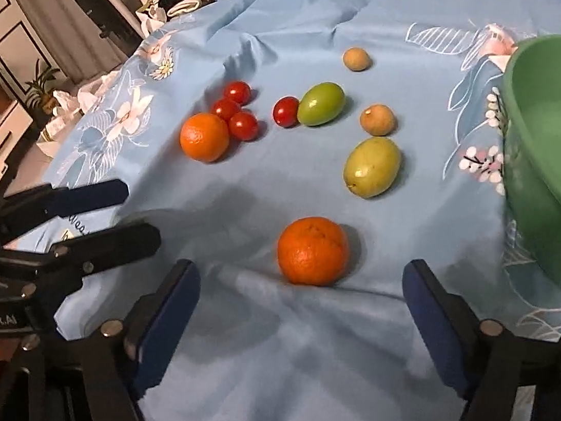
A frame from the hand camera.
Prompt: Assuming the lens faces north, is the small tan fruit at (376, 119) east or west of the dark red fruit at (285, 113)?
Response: east

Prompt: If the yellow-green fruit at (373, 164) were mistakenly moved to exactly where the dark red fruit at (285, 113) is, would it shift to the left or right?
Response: left

